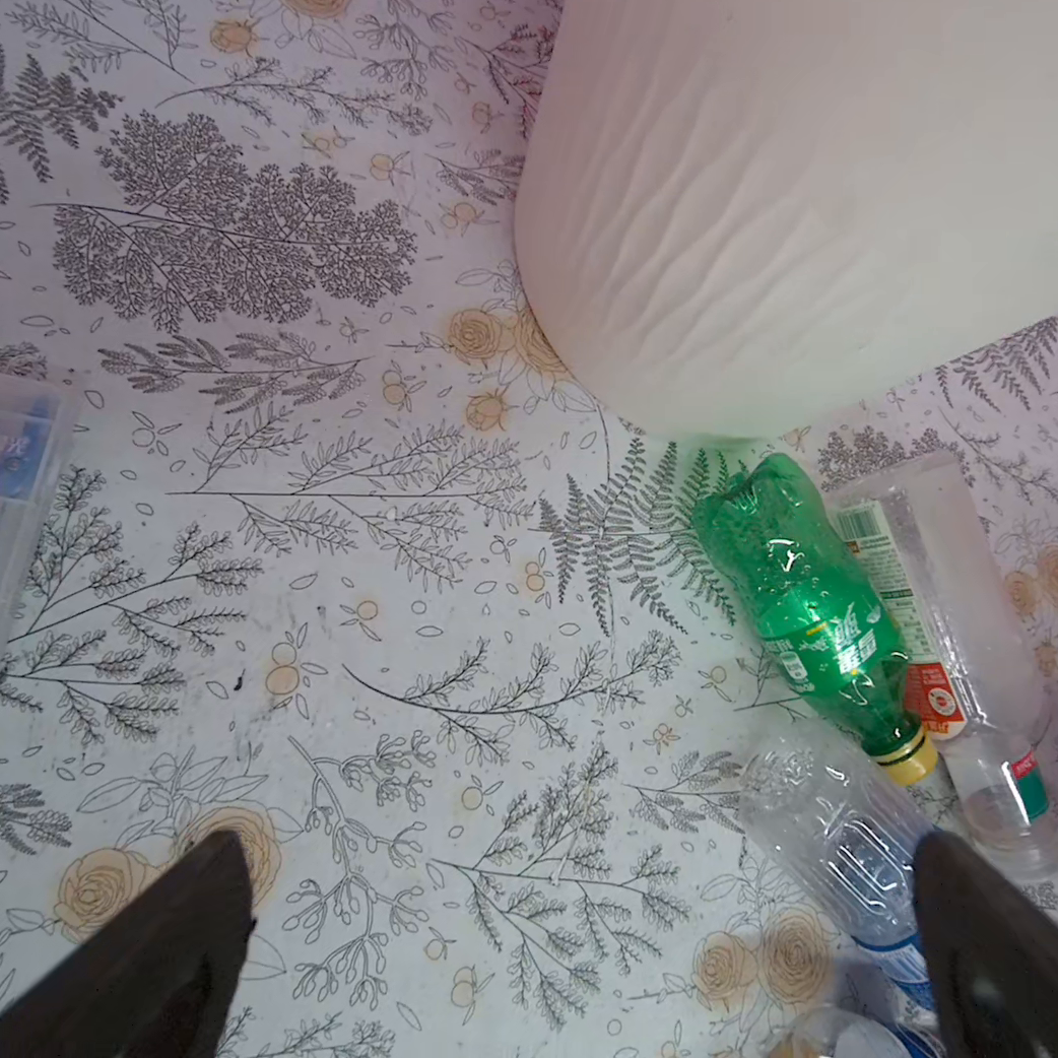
Physically, the green bottle at x=829, y=633 is about 165 mm in length.
The green bottle at x=829, y=633 is roughly 55 mm across.
The photo places the green bottle at x=829, y=633 at a depth of 316 mm.
The actual distance between the green bottle at x=829, y=633 and the yellow cap at x=910, y=764 is close to 80 mm.
